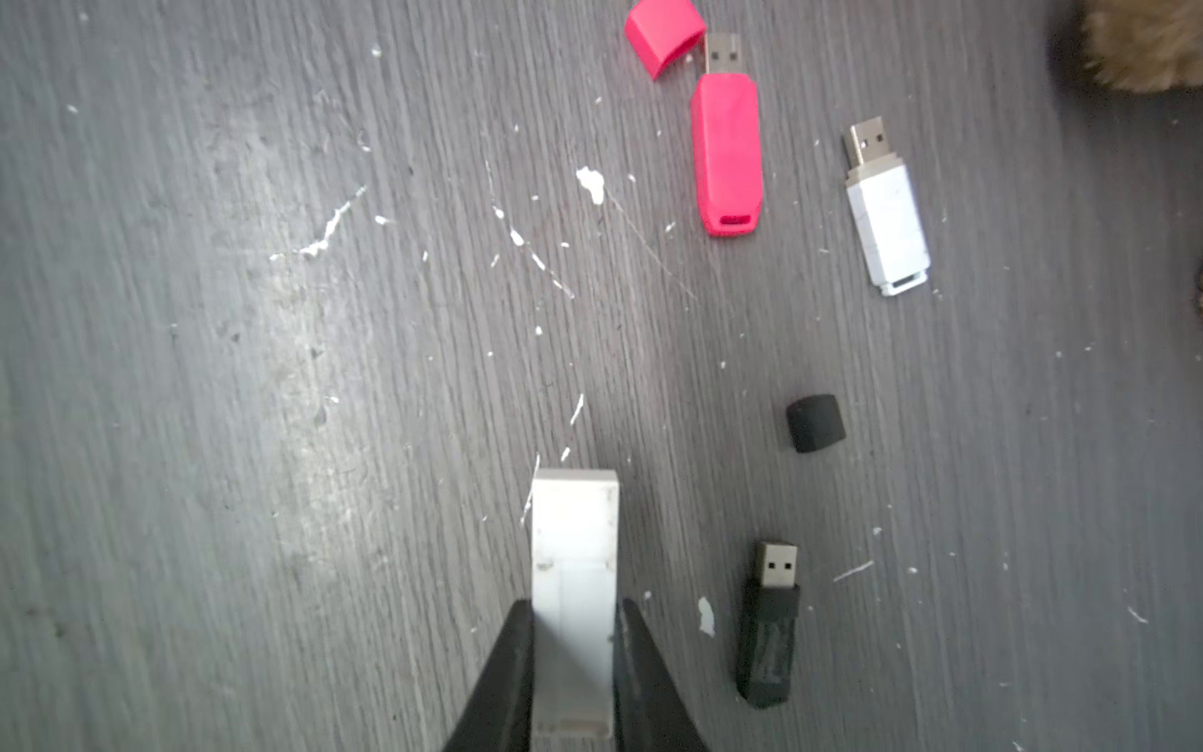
**Before I do anything, I need to know how wide the black drive is. Use millimetres. Return JSON.**
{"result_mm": 18}

**I'm about to grab the loose black cap. How wide is it? Use millimetres. Return JSON.**
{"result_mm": 17}

**How far does the black drive located at column 769, row 625 sit from the table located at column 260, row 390? Use millimetres. Return JSON.**
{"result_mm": 166}

